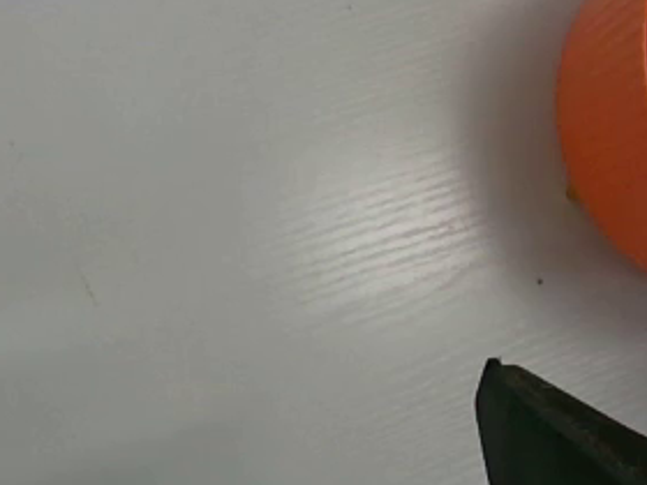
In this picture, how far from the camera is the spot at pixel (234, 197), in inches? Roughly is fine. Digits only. 13
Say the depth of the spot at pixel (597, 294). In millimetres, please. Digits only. 356
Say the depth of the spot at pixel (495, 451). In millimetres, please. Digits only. 144
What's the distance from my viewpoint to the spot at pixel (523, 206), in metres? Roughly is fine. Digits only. 0.36
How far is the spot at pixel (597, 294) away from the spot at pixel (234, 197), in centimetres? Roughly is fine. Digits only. 14
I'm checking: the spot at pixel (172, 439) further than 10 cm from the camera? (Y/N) Y.
